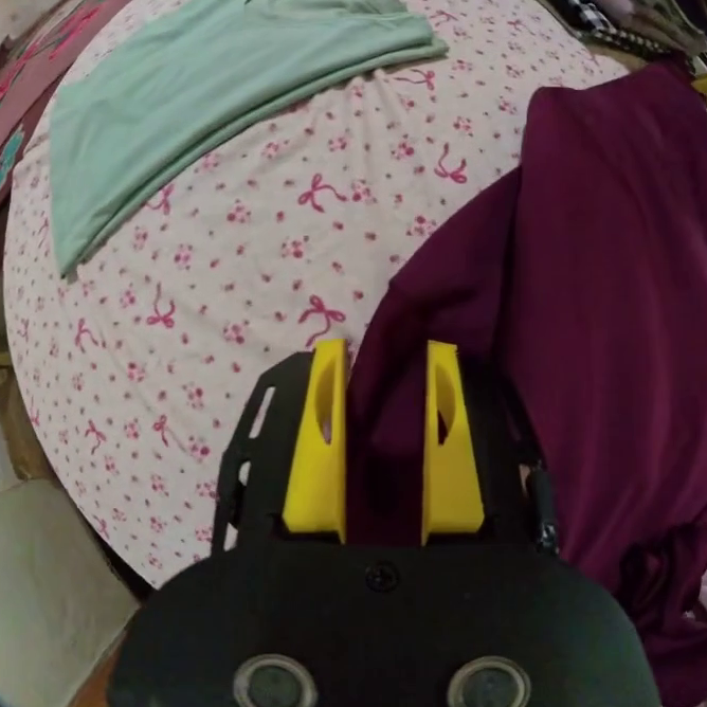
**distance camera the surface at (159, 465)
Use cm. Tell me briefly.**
Along the camera's viewing axis, the surface at (159, 465) is 18.3 cm out.

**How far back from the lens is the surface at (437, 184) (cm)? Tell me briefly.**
Looking through the camera, the surface at (437, 184) is about 16.2 cm away.

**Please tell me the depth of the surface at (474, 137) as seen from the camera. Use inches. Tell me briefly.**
In camera coordinates, the surface at (474, 137) has a depth of 6.2 in.

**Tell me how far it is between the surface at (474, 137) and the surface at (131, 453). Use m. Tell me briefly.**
A string stretched from the surface at (474, 137) to the surface at (131, 453) would measure 0.332 m.

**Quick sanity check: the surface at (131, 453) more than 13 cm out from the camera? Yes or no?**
yes

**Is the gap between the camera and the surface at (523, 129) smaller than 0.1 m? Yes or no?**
no

